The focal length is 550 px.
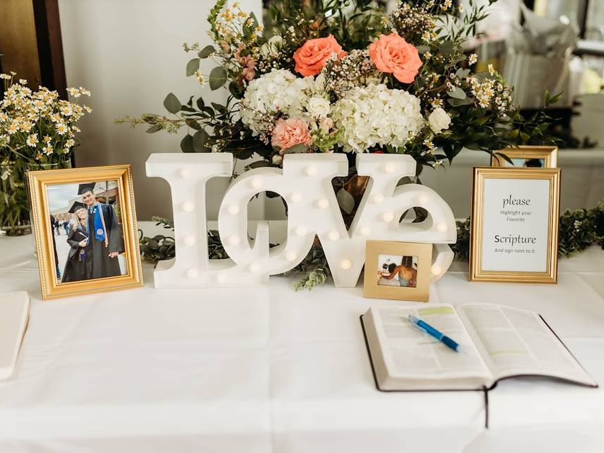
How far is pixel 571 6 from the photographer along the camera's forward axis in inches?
119

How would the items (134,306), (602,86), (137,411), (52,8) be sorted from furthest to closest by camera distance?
(602,86), (52,8), (134,306), (137,411)

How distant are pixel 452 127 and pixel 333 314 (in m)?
0.51

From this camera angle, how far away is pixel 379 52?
3.54 ft

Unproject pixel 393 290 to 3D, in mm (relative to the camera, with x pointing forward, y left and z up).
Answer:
(1124, -188, -132)

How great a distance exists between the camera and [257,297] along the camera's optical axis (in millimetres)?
1132

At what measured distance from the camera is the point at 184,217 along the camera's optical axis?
114 cm

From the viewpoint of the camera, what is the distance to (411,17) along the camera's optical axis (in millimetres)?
1190

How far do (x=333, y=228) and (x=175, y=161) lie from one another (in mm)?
352

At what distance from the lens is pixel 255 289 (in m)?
1.17

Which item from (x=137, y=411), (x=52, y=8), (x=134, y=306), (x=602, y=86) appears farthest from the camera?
(x=602, y=86)

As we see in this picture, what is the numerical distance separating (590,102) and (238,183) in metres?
2.68

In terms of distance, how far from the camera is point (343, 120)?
3.63ft

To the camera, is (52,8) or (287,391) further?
(52,8)

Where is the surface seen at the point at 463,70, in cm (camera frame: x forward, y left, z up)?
(120, -36, 35)

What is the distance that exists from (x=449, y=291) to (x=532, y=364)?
1.07ft

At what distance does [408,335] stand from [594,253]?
28.8 inches

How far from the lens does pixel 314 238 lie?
118cm

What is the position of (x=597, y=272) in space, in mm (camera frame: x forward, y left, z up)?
(1270, -694, -107)

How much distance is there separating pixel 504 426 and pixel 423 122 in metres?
0.61

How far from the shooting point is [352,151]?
1186 millimetres

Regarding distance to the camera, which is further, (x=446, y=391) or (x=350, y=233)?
(x=350, y=233)

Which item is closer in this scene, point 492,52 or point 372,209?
point 372,209
